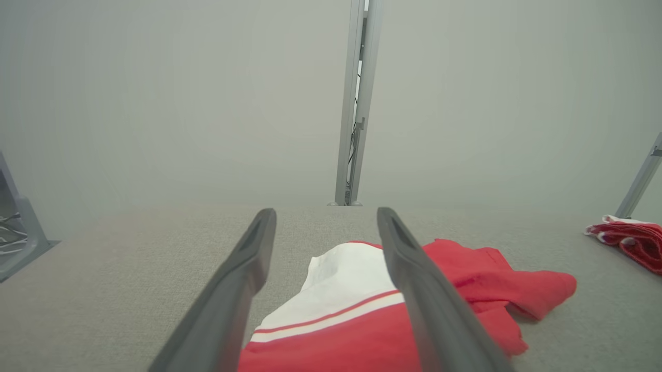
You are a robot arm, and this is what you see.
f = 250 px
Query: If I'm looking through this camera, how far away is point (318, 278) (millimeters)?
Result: 273 mm.
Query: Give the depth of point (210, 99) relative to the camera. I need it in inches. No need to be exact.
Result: 25 in.
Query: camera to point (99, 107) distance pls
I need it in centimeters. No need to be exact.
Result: 63 cm.
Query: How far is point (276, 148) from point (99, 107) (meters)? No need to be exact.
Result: 0.46 m.
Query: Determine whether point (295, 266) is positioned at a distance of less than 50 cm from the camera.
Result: Yes.
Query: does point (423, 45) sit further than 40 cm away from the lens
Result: Yes.
